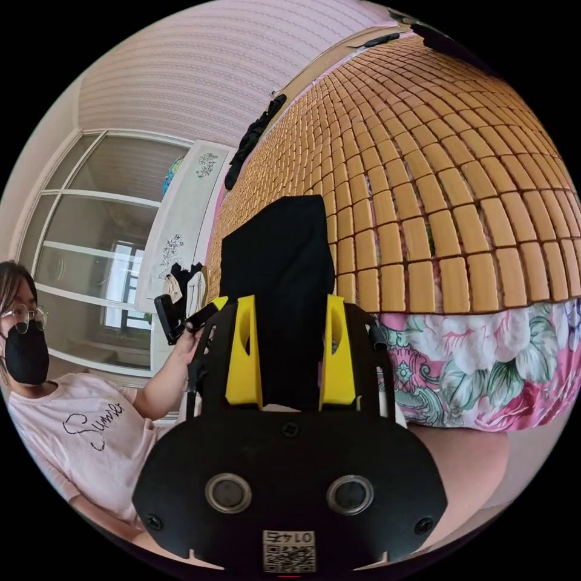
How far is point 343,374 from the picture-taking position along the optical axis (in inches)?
2.61

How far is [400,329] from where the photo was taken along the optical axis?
4.22 inches

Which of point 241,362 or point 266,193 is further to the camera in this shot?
point 266,193

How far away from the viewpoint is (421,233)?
97 millimetres

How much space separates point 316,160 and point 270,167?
254 mm

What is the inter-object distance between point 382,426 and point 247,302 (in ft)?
0.312

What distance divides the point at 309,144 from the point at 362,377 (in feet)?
1.250

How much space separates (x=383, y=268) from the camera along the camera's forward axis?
0.394ft

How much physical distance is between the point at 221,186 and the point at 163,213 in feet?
1.815

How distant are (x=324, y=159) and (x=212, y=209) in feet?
4.379

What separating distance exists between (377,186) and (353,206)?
1.27 inches

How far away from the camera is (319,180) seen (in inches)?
8.08

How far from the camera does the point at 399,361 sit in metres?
0.102

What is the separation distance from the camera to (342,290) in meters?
0.151

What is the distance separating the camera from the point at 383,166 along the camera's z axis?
12.4 cm

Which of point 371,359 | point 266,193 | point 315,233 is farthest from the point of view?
point 266,193

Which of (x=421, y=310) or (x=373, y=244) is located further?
(x=373, y=244)

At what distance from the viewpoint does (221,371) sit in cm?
6.7

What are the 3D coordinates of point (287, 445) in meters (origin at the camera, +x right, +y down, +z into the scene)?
(-0.001, 0.045, 0.039)

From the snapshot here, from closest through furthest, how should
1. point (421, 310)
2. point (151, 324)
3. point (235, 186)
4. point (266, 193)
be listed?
point (421, 310) < point (266, 193) < point (235, 186) < point (151, 324)

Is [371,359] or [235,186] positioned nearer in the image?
[371,359]

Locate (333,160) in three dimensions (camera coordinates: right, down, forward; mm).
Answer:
(56, -185, 184)

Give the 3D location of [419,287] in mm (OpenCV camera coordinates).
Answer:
(87, -6, 97)
